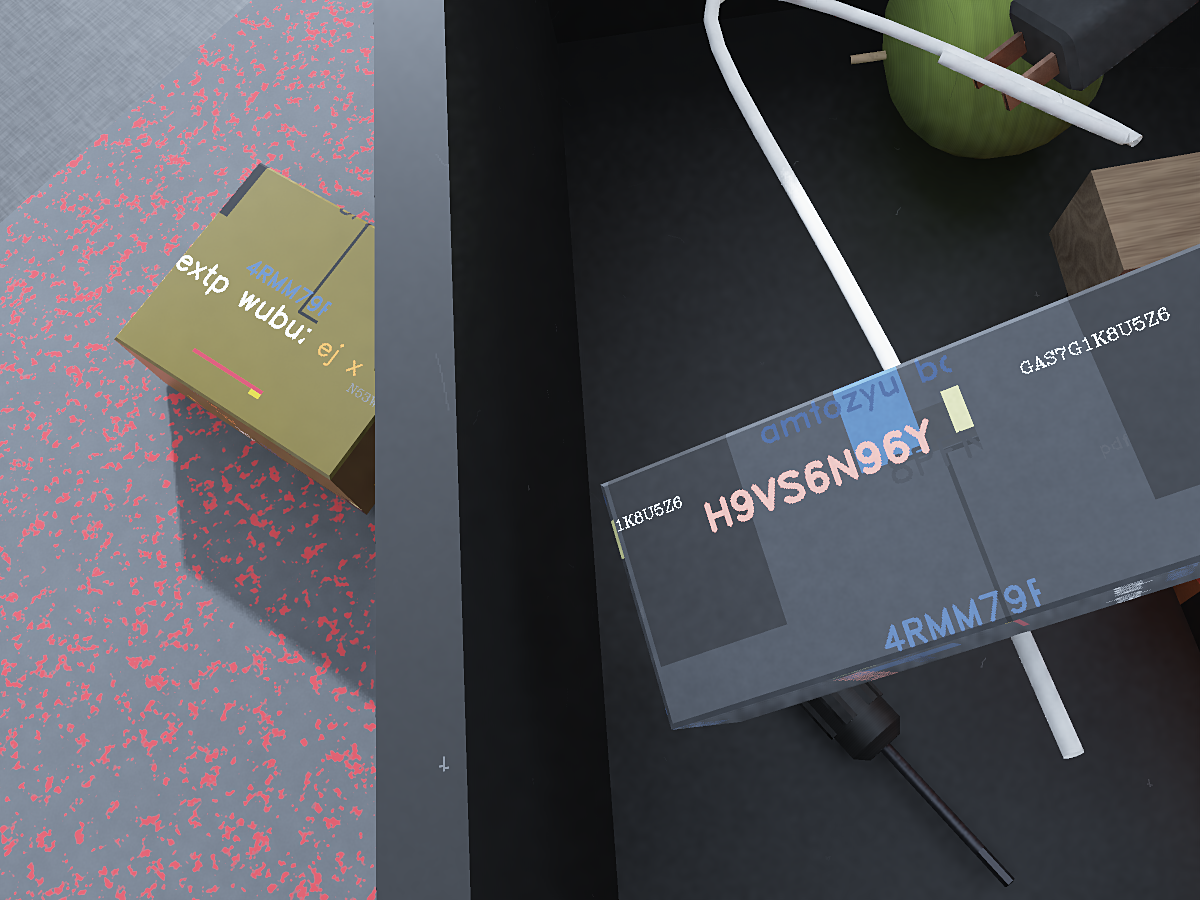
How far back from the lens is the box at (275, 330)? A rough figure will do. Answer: About 34 centimetres.
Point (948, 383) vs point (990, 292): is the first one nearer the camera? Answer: yes
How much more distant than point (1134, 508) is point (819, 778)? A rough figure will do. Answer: Roughly 15 centimetres.
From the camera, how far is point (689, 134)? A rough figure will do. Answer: Close to 38 centimetres.
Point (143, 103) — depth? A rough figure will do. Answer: It's about 42 centimetres away.
